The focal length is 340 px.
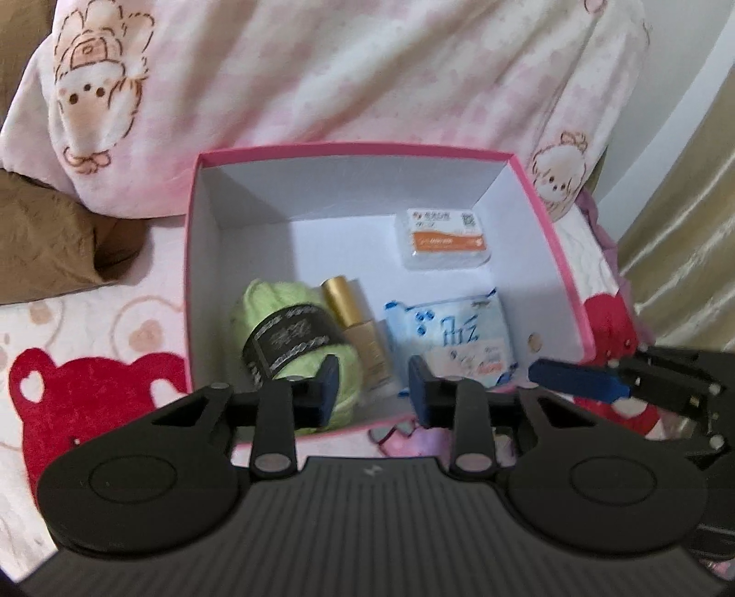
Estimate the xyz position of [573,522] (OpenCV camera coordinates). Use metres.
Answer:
(0.034, 0.040, 0.039)

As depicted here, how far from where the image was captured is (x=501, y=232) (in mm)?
334

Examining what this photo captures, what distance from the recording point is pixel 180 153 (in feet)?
0.725

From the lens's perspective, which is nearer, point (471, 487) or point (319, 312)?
point (471, 487)

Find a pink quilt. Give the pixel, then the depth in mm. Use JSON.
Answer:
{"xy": [368, 69], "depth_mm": 232}

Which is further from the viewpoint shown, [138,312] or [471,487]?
[138,312]

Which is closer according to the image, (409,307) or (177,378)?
(177,378)

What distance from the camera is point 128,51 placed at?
0.149 meters

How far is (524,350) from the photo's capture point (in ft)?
1.016

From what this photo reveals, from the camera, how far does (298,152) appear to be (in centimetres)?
24.5

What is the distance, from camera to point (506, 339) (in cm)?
31.8

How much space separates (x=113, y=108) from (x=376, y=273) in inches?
10.80

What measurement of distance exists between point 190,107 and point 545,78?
12.33 inches

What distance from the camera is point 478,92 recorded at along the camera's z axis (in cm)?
27.1

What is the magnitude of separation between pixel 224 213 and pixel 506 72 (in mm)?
292

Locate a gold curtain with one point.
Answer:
[689, 253]

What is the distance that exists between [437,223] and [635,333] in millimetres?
327

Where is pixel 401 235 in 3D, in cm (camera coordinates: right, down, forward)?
(2.9, -4.8, 33.4)

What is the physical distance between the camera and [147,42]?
15.1 cm
